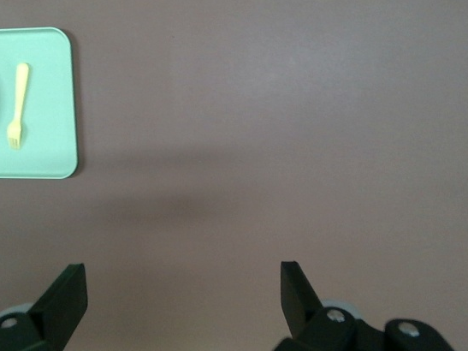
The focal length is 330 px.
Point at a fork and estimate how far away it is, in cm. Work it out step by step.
Pixel: (21, 73)
Endpoints: (12, 148), (22, 63)
Size in the image = sqrt((22 - 12)**2 + (148 - 63)**2) = 86 px
Actual size ~ 15.4 cm
Distance from the camera = focal length * actual size / size in the image = 330 * 15.4 / 86 = 59.1 cm
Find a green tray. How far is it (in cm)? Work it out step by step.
Pixel: (46, 156)
Endpoints: (3, 29), (3, 177)
Size in the image = 177 - 29 = 148 px
Actual size ~ 26.9 cm
Distance from the camera = focal length * actual size / size in the image = 330 * 26.9 / 148 = 60.0 cm
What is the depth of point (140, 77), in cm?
57.0
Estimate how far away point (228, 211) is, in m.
0.583
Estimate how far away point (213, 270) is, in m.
0.600
